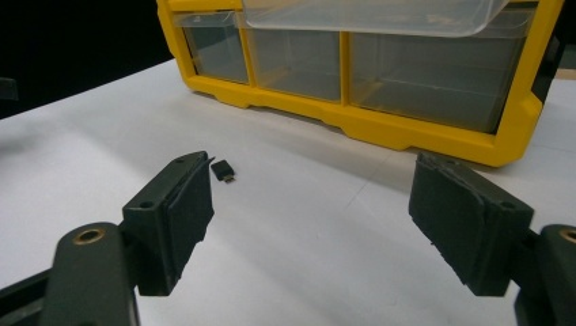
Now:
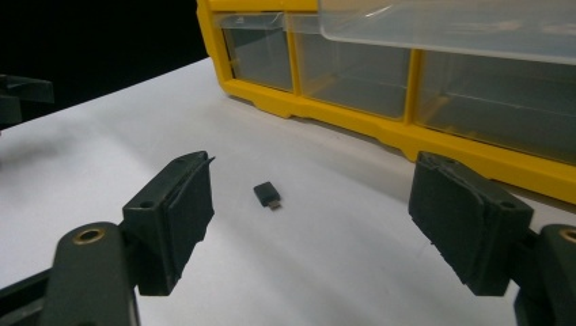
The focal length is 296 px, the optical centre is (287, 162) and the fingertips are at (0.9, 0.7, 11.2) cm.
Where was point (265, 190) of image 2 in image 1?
[221, 166]
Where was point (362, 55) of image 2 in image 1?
[311, 49]
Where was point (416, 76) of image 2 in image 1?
[347, 61]
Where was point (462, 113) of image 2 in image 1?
[392, 94]
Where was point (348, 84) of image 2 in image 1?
[299, 76]
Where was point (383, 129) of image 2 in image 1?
[325, 111]
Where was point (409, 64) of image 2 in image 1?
[339, 50]
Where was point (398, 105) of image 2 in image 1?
[337, 89]
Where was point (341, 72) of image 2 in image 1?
[294, 66]
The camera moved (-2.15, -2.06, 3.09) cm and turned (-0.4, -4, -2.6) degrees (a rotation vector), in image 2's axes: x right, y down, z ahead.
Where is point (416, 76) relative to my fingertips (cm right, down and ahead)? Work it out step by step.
Match in image 1: (347, 61)
Lens distortion: small
Without the rotation = (347, 61) rotated by (0.4, 4, 2.6) degrees = (374, 60)
Disparity in x = 374 - 416 = -42 px
Pixels from centre = 374 - 287 = 87 px
Depth = (focal length * move right - pixels from centre * move ahead) / disparity = (296 * (-2.15) - 87 * 3.09) / (-42) = (-636.4 - 268.83) / (-42) = -905.23 / (-42) = 21.6 cm
Right of the camera = (x - centre x) * depth / focal length = (416 - 287) * 21.6 / 296 = 9.4 cm
Down from the camera = (y - centre y) * depth / focal length = (76 - 162) * 21.6 / 296 = -6.3 cm
From the fingertips = (right, down, depth) - fingertips = (9.4, -6.3, 21.6) - (0.9, 0.7, 11.2) = (8.5, -7.0, 10.4) cm
Would the fingertips close on that exact spot? no
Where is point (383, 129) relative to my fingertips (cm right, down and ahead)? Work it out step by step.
Match in image 1: (325, 111)
Lens distortion: small
Without the rotation = (325, 111) rotated by (0.4, 4, 2.6) degrees = (349, 111)
Disparity in x = 349 - 383 = -34 px
Pixels from centre = 349 - 287 = 62 px
Depth = (focal length * move right - pixels from centre * move ahead) / disparity = (296 * (-2.15) - 62 * 3.09) / (-34) = (-636.4 - 191.58) / (-34) = -827.98 / (-34) = 24.4 cm
Right of the camera = (x - centre x) * depth / focal length = (383 - 287) * 24.4 / 296 = 7.9 cm
Down from the camera = (y - centre y) * depth / focal length = (129 - 162) * 24.4 / 296 = -2.7 cm
From the fingertips = (right, down, depth) - fingertips = (7.9, -2.7, 24.4) - (0.9, 0.7, 11.2) = (7.0, -3.4, 13.2) cm
Would the fingertips close on that exact spot? no
